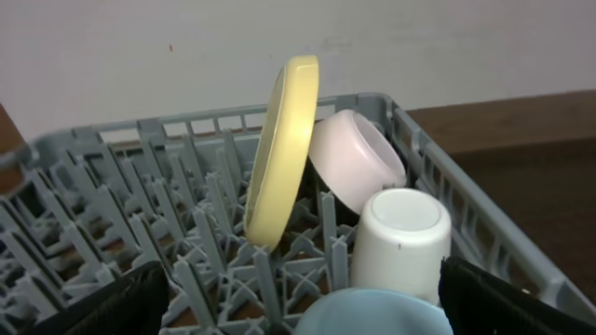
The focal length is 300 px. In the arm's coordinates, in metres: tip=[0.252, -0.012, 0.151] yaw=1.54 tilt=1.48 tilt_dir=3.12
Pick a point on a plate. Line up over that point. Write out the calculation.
Plate: pixel (283, 148)
Going straight down, the gripper lands: below the picture
Error right in the picture ≈ -0.011 m
Error up in the picture ≈ 0.112 m
Picture right, in the arm's axes = (cos(yaw), sin(yaw)) = (cos(1.54), sin(1.54)) = (0.031, 1.000)
Picture up, in the arm's axes = (-sin(yaw), cos(yaw)) = (-1.000, 0.031)
Move = error right × picture right + error up × picture up = -0.011 × (0.031, 1.000) + 0.112 × (-1.000, 0.031) = (-0.112, -0.008) m
Target = tip + move = (0.252, -0.012) + (-0.112, -0.008) = (0.140, -0.020) m
Distance to move = √((-0.112)² + (-0.008)²) = 0.112 m
Lined up to begin with (within 0.02 m)? 0.112 ≥ 0.02, so no
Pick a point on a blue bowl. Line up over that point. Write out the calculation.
Blue bowl: pixel (373, 315)
Going straight down, the gripper lands: below the picture
Error right in the picture ≈ 0.033 m
Error up in the picture ≈ 0.026 m
Picture right, in the arm's axes = (cos(yaw), sin(yaw)) = (cos(1.54), sin(1.54)) = (0.031, 1.000)
Picture up, in the arm's axes = (-sin(yaw), cos(yaw)) = (-1.000, 0.031)
Move = error right × picture right + error up × picture up = 0.033 × (0.031, 1.000) + 0.026 × (-1.000, 0.031) = (-0.025, 0.034) m
Target = tip + move = (0.252, -0.012) + (-0.025, 0.034) = (0.227, 0.022) m
Distance to move = √((-0.025)² + 0.034²) = 0.042 m
Lined up to begin with (within 0.02 m)? 0.042 ≥ 0.02, so no
